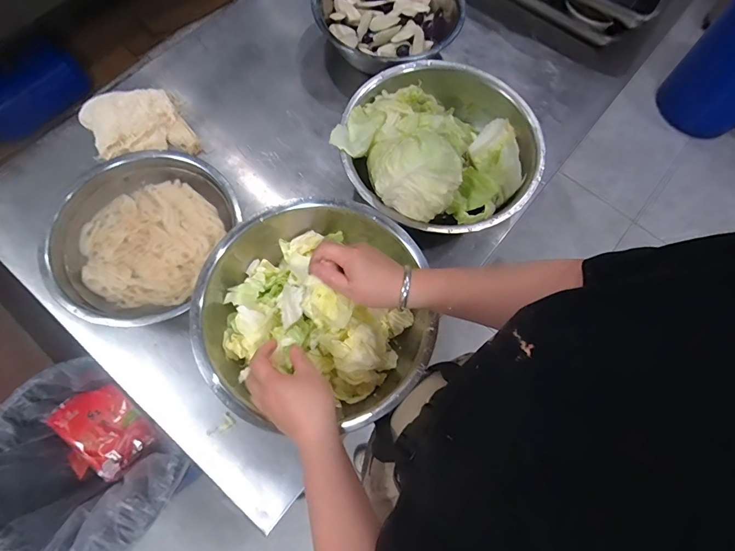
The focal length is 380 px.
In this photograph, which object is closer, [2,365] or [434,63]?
[434,63]

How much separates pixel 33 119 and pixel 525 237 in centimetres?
225.1

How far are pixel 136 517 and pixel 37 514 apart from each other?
10.35 inches

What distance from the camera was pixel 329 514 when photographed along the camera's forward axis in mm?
346

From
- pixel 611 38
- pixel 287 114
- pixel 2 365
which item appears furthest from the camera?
pixel 2 365

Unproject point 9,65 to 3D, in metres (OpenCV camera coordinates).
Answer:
(-1.499, -0.876, 1.578)

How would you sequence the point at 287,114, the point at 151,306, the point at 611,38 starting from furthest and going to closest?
the point at 611,38 > the point at 287,114 > the point at 151,306

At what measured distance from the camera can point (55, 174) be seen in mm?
714

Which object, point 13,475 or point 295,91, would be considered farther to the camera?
point 13,475

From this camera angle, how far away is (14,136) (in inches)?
65.58

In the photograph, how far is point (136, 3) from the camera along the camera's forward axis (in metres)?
1.75

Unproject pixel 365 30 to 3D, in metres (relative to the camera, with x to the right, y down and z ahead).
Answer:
(-0.005, -0.504, 0.779)

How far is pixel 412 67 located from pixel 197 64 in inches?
19.39

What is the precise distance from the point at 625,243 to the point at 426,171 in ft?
5.66

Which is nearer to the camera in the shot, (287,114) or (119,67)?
(287,114)

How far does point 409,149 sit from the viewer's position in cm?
55.1

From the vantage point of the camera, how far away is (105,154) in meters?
0.71

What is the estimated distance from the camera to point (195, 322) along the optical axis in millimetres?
530

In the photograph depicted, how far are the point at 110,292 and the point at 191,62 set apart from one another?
561mm

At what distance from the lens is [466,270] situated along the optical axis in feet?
1.42

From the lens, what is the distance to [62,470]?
957 mm

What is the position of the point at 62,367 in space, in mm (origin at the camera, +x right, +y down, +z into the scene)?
(-738, 222, 914)

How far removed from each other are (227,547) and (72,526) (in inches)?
20.35
